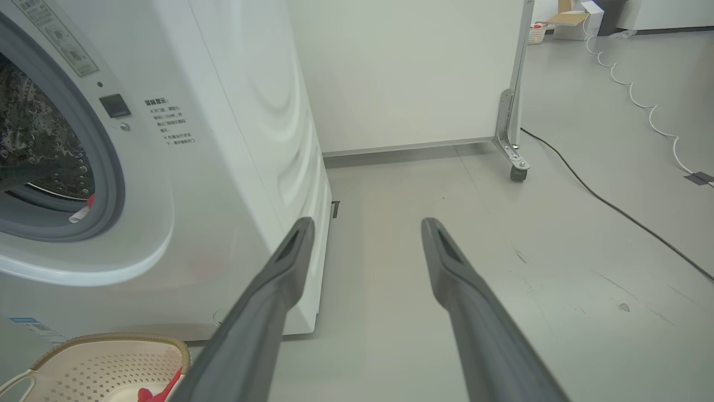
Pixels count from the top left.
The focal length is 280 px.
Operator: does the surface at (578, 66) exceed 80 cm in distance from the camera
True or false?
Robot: True
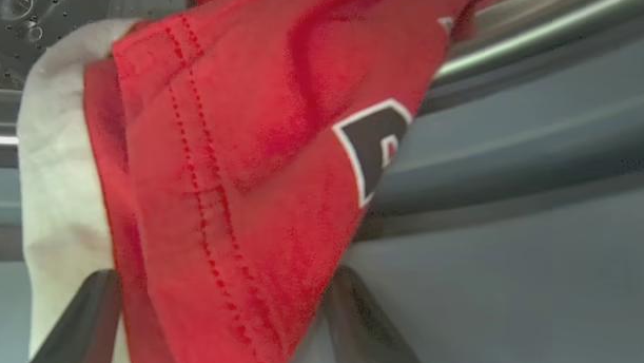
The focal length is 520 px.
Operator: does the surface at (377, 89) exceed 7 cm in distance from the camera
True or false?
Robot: True
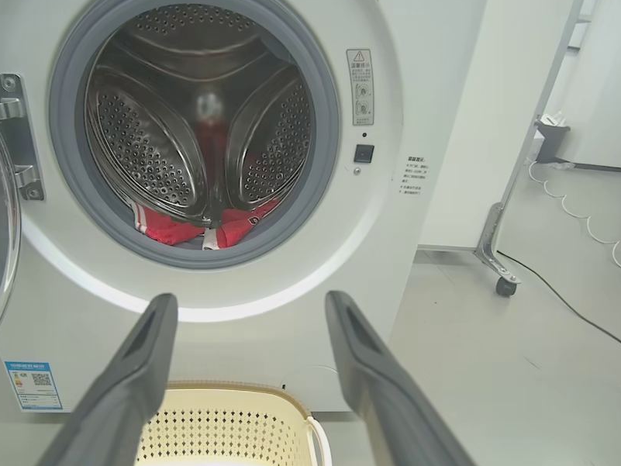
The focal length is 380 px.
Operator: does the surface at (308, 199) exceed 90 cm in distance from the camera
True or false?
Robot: False
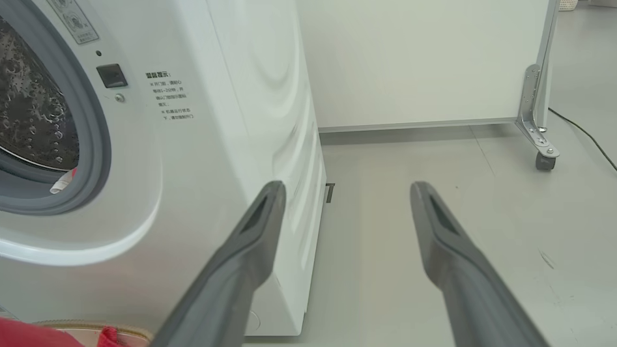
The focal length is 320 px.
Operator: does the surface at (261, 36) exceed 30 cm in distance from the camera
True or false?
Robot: True
